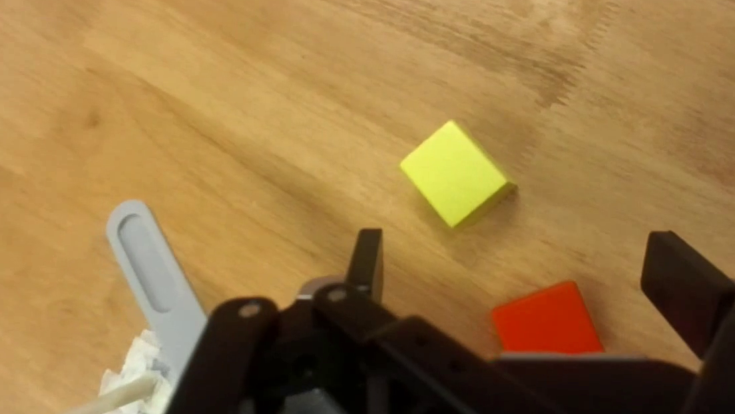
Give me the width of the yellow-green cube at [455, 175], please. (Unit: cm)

2.9 centimeters

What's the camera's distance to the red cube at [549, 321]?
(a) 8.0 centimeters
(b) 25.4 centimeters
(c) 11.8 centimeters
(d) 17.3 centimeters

(d)

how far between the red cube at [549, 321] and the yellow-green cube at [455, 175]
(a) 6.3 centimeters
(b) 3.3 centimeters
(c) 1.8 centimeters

(a)

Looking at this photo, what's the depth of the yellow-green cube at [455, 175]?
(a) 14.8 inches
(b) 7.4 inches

(b)

